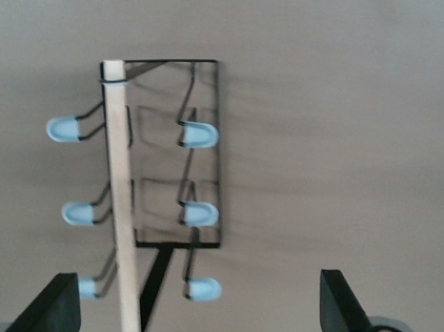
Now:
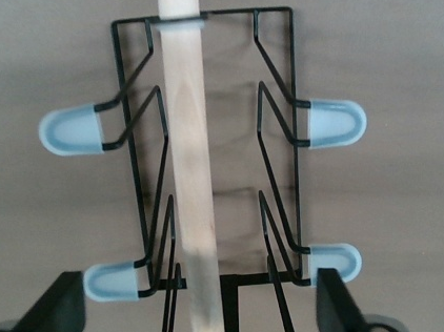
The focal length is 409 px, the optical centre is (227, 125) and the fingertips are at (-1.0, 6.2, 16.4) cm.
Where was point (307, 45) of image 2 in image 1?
[229, 85]
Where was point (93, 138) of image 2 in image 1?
[74, 133]
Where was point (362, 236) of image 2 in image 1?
[265, 221]
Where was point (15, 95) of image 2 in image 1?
[32, 99]
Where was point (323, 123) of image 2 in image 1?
[193, 133]
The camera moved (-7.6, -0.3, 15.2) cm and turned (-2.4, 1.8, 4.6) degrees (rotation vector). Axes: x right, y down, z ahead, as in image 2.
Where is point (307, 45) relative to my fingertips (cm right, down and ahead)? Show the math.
In image 1: (229, 85)
Lens distortion: small
Without the rotation = (229, 85) rotated by (2.4, -1.8, -4.6) degrees = (212, 68)
Parallax in x = 212 - 307 = -95 px
Pixels from centre = 212 - 227 = -15 px
Depth = (focal length * move right - pixels from centre * move ahead) / parallax = (409 * (-7.6) - (-15) * 15.2) / (-95) = (-3108.4 - (-228)) / (-95) = -2880.4 / (-95) = 30.3 cm
Right of the camera = (x - centre x) * depth / focal length = (307 - 227) * 30.3 / 409 = 5.9 cm
Down from the camera = (y - centre y) * depth / focal length = (45 - 125) * 30.3 / 409 = -5.9 cm
Offset = (right, down, depth) - fingertips = (5.9, -5.9, 30.3) - (-1.0, 6.2, 16.4) = (6.9, -12.1, 13.9) cm
Would the fingertips close on that exact spot? no
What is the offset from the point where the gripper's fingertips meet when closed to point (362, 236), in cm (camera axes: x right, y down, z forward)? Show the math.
In image 1: (265, 221)
Lens distortion: small
Without the rotation = (265, 221) rotated by (2.4, -1.8, -4.6) degrees = (259, 200)
Parallax in x = 259 - 362 = -103 px
Pixels from centre = 259 - 227 = 32 px
Depth = (focal length * move right - pixels from centre * move ahead) / parallax = (409 * (-7.6) - 32 * 15.2) / (-103) = (-3108.4 - 486.4) / (-103) = -3594.8 / (-103) = 34.9 cm
Right of the camera = (x - centre x) * depth / focal length = (362 - 227) * 34.9 / 409 = 11.5 cm
Down from the camera = (y - centre y) * depth / focal length = (236 - 125) * 34.9 / 409 = 9.5 cm
Offset = (right, down, depth) - fingertips = (11.5, 9.5, 34.9) - (-1.0, 6.2, 16.4) = (12.5, 3.3, 18.5) cm
Would the fingertips close on that exact spot? no
